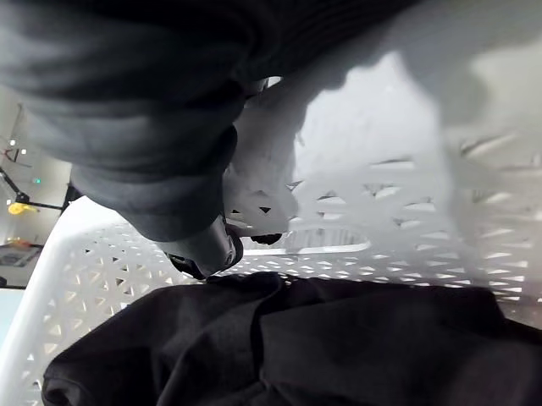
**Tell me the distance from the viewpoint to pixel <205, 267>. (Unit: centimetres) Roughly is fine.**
9

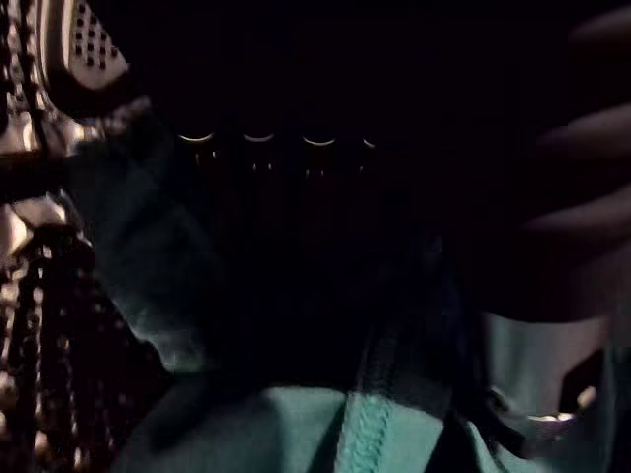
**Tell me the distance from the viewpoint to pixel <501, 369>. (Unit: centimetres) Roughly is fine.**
7

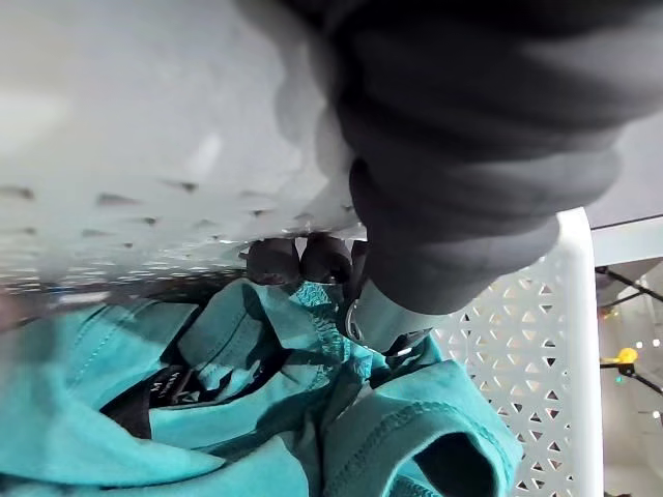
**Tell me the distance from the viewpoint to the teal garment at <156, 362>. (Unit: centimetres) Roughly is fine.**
13

